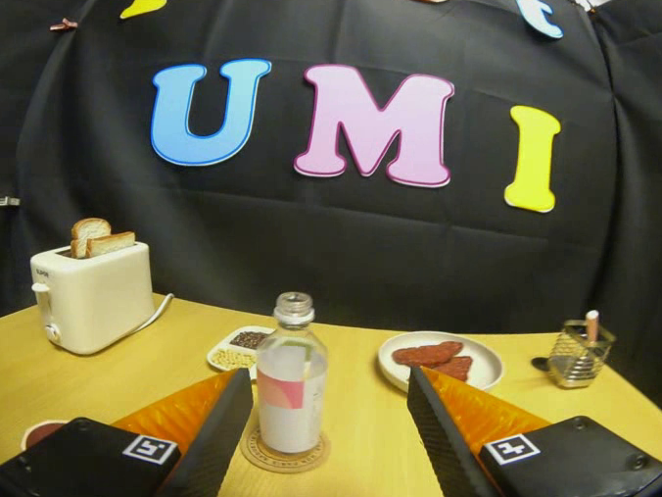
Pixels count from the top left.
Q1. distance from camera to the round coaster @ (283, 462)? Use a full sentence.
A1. Along the camera's viewing axis, the round coaster @ (283, 462) is 220 millimeters out.

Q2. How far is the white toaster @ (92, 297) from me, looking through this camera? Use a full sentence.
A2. Seen from the camera, the white toaster @ (92, 297) lies at a depth of 379 millimeters.

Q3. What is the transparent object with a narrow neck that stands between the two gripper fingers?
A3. A bottle

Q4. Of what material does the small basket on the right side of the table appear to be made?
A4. Metal wire

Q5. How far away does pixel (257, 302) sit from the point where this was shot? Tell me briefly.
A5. The picture puts pixel (257, 302) at a depth of 737 millimeters.

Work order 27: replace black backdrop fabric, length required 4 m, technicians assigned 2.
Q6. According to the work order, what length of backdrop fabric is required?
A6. 4 m

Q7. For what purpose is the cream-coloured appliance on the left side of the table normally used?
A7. Toasting bread

